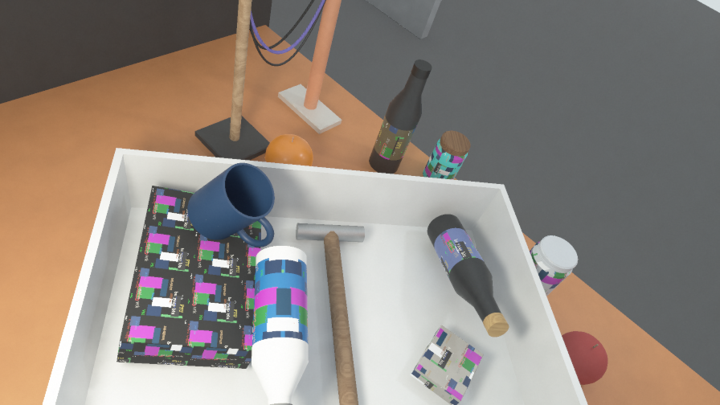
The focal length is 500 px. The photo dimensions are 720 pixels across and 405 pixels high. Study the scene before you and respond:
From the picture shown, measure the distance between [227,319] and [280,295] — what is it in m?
0.079

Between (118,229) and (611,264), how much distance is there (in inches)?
67.27

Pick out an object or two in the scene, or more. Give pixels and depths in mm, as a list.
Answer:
- box (189,292): 622 mm
- bottle (400,121): 860 mm
- jar (447,156): 903 mm

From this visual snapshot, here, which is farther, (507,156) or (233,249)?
(507,156)

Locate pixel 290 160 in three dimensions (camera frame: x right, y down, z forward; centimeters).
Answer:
(-11.6, -7.0, 83.1)

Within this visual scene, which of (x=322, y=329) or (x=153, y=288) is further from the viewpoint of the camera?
(x=322, y=329)

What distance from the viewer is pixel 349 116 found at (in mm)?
1044

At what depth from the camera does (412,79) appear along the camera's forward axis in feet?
2.677

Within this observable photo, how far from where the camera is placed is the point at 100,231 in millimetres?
600

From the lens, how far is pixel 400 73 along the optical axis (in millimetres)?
2289

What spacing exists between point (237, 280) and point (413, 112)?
40.9 cm

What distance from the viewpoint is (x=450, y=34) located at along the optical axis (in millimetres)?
2638

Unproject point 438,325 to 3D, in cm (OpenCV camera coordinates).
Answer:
(12.1, 18.9, 77.0)

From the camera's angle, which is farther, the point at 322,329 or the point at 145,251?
the point at 322,329

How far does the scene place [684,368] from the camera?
2.745 feet

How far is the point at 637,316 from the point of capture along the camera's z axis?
1700mm

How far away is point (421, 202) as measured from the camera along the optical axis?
0.835 meters

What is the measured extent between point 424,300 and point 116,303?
44.7cm
